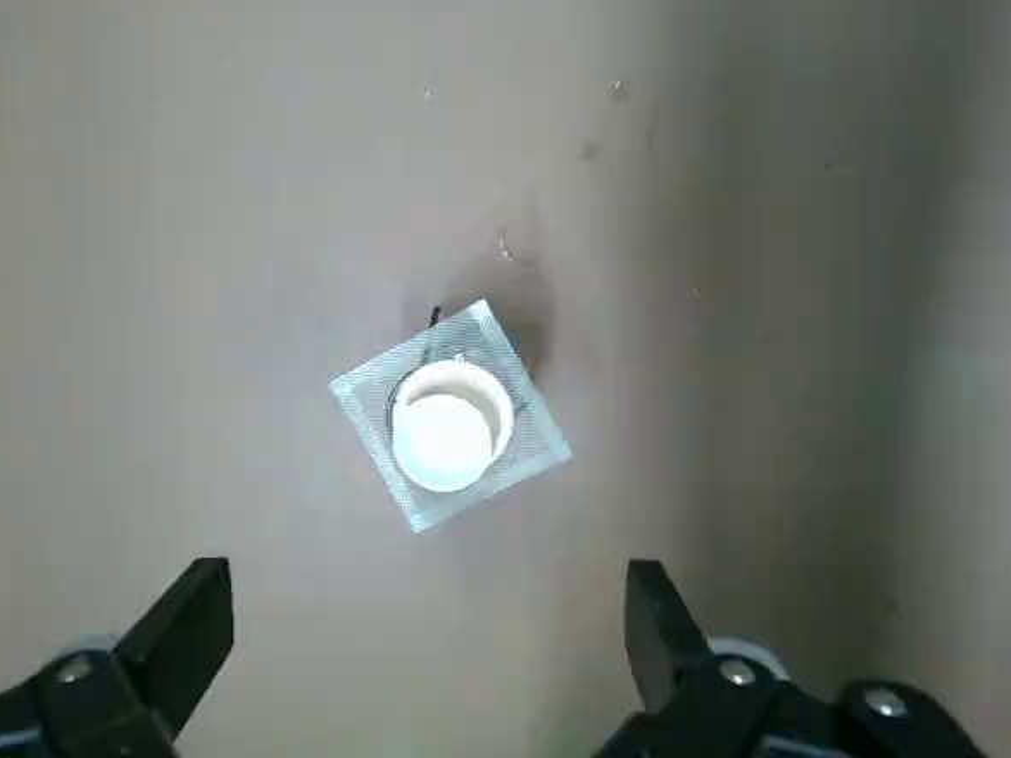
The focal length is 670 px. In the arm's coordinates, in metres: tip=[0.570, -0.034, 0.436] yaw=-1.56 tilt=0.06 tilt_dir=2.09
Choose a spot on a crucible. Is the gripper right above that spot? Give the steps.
Crucible: at (447, 427)
Where the gripper would land: (487, 357)
Error right in the picture ≈ -0.026 m
Error up in the picture ≈ -0.044 m
Picture right, in the arm's axes = (cos(yaw), sin(yaw)) = (cos(-1.56), sin(-1.56)) = (0.011, -1.000)
Picture up, in the arm's axes = (-sin(yaw), cos(yaw)) = (1.000, 0.011)
Move = error right · picture right + error up · picture up = -0.026 · (0.011, -1.000) + (-0.044) · (1.000, 0.011) = (-0.044, 0.026) m
New position = tip + move = (0.570, -0.034) + (-0.044, 0.026) = (0.526, -0.008) m
Length of the move = √((-0.044)² + 0.026²) = 0.051 m
Lined up (within 0.02 m)? 0.051 ≥ 0.02, so no
